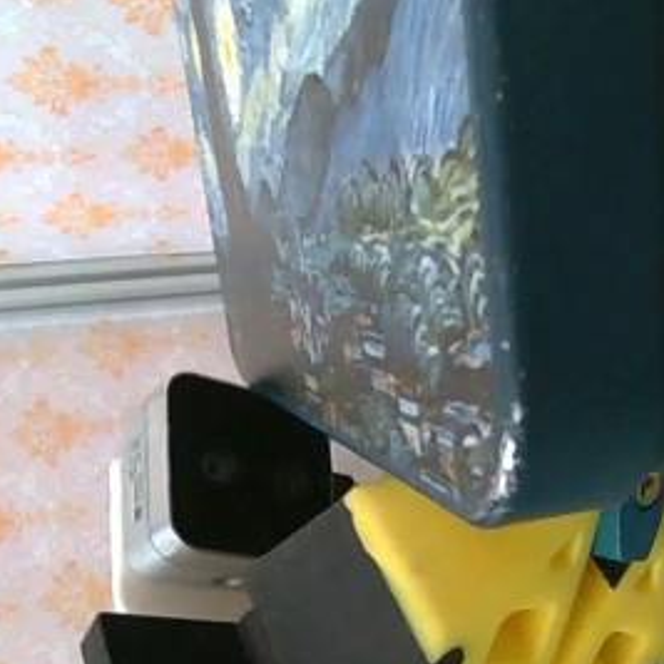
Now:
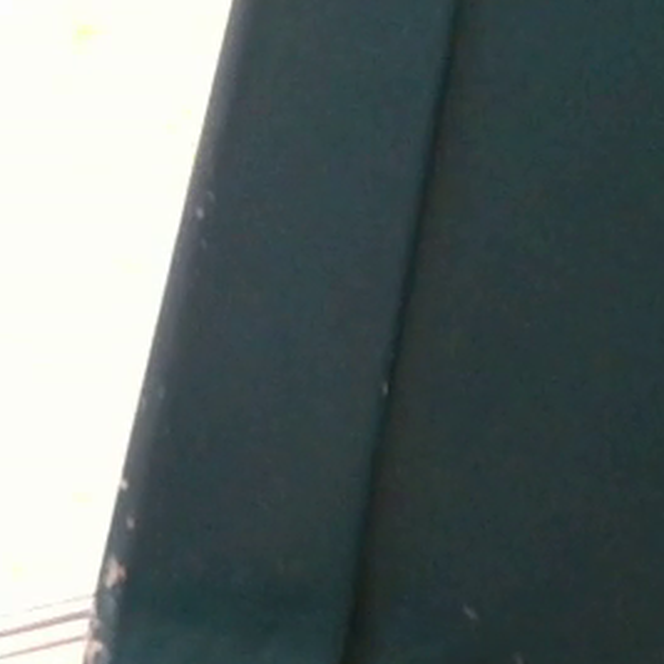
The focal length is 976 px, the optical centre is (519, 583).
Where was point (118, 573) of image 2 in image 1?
moved
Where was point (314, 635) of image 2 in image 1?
moved
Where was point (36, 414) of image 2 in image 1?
out of view
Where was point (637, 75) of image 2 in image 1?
out of view
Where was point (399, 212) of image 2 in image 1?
moved
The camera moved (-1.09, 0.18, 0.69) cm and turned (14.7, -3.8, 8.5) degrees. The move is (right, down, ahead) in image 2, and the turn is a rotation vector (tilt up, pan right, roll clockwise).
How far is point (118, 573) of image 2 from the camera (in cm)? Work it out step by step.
Same point in image 1: it moved, so can't triangulate
Estimated depth ~ 6.7 cm
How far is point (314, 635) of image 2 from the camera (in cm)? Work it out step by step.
Same point in image 1: it moved, so can't triangulate
Estimated depth ~ 7.1 cm
